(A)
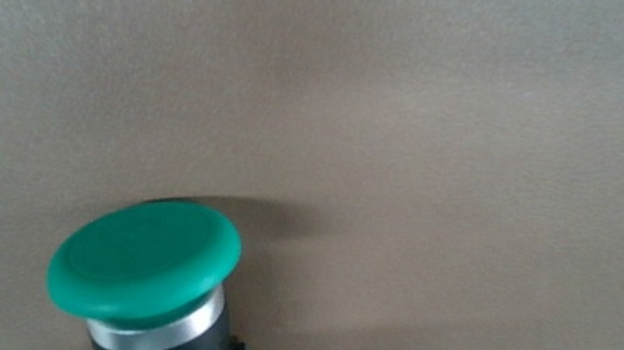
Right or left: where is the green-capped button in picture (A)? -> left
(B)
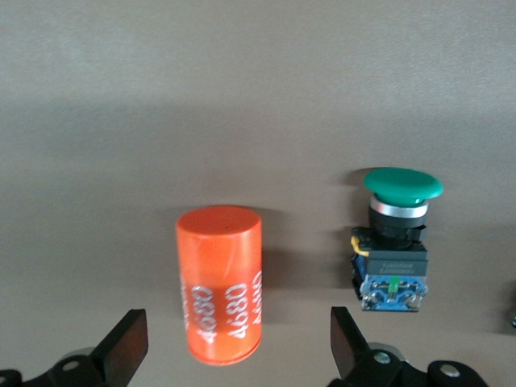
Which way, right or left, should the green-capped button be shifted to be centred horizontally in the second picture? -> left
